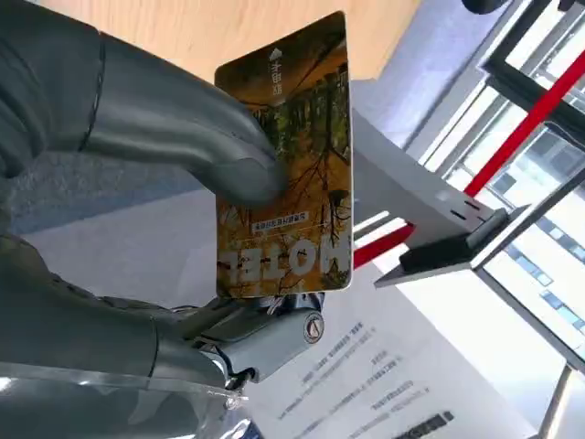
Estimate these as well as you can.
Tell me if point (x=425, y=389) is nearer to the camera than 2 m. Answer yes or no.
=> No.
camera distance: point (x=135, y=254) less than point (x=465, y=58)? Answer yes or no.
=> Yes.
What's the distance to point (x=471, y=86) from the camera position?
=> Roughly 2.97 m.
How far from the camera would you say point (x=533, y=37) is?
=> 2.96 m, roughly.
camera to point (x=114, y=283) distance pls
=> It's roughly 1.98 m from the lens.
